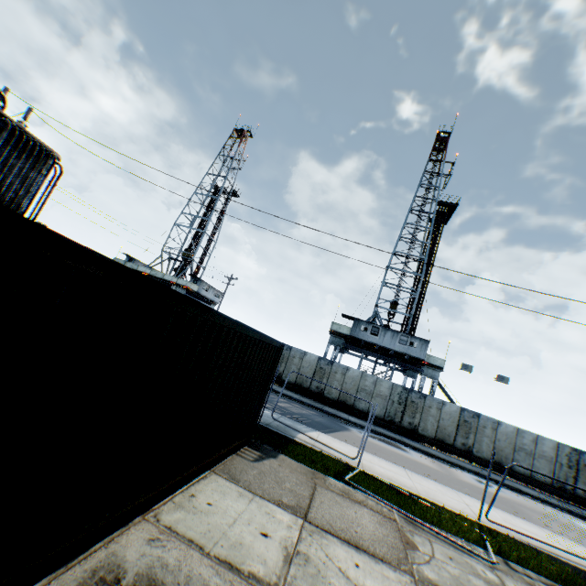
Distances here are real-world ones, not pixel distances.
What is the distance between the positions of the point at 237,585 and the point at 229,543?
2.28 feet

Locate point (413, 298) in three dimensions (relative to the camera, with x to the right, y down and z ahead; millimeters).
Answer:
(13433, 664, 32688)

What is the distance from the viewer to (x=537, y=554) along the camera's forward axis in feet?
25.8

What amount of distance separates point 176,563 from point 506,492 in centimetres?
1967

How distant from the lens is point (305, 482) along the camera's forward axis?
23.6ft

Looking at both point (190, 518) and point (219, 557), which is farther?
point (190, 518)

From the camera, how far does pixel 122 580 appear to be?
306 centimetres

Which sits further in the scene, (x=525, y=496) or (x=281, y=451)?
(x=525, y=496)

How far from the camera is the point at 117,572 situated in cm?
313

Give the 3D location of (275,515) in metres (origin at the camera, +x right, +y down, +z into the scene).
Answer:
(-0.32, 4.01, 5.27)

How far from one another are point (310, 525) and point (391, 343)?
2328 centimetres

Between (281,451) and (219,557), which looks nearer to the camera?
(219,557)

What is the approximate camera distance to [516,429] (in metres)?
20.5

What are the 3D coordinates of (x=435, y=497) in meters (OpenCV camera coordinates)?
(4.73, 6.80, 9.73)

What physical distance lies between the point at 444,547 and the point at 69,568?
7.17 metres

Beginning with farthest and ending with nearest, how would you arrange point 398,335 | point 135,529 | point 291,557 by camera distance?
point 398,335, point 291,557, point 135,529

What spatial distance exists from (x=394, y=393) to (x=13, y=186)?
78.7 ft

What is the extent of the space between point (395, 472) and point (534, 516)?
7.66m

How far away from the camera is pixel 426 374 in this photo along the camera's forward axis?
88.6 feet

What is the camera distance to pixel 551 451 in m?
19.8

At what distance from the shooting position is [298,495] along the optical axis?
250 inches

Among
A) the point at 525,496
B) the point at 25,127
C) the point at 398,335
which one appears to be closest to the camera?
the point at 25,127

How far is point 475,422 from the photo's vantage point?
2108 cm
